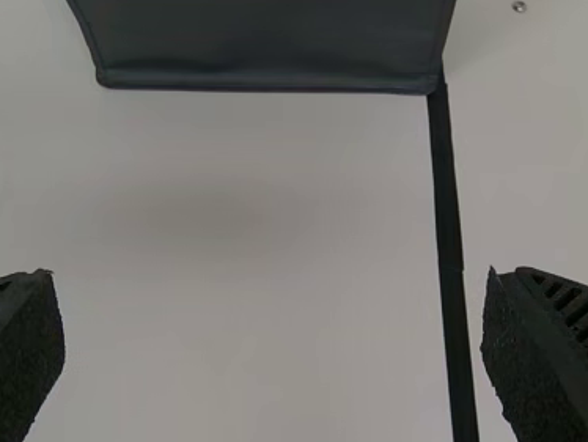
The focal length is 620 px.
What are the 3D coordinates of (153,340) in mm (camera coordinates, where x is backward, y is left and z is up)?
(-444, 101, -86)

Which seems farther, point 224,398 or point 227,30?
point 227,30

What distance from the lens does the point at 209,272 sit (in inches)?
18.39

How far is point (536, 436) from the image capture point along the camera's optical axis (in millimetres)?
88

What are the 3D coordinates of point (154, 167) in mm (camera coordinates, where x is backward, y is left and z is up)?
(-511, 113, 43)

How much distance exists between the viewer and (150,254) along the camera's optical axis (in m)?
0.475

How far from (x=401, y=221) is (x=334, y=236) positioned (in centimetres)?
5.5

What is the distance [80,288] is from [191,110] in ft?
0.578

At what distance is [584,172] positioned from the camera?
499 mm

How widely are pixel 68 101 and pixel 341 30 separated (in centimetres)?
24.3

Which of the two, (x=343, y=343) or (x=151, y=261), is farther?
(x=151, y=261)

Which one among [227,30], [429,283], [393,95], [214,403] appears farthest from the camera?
[393,95]

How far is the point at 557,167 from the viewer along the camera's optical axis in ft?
1.648

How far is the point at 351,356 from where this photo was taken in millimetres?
435

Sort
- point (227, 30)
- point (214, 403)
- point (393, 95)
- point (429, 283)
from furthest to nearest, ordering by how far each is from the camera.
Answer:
point (393, 95)
point (227, 30)
point (429, 283)
point (214, 403)

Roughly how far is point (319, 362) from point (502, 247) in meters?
0.167

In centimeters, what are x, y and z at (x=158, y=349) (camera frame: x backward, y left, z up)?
(-44.0, 9.7, -9.2)

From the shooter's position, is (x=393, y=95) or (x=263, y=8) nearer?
(x=263, y=8)

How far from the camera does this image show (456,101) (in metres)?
0.535

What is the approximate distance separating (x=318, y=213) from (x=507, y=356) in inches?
15.28

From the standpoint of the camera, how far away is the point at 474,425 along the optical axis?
0.411 meters

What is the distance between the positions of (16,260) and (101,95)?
16.2cm

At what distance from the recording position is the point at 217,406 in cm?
42.1
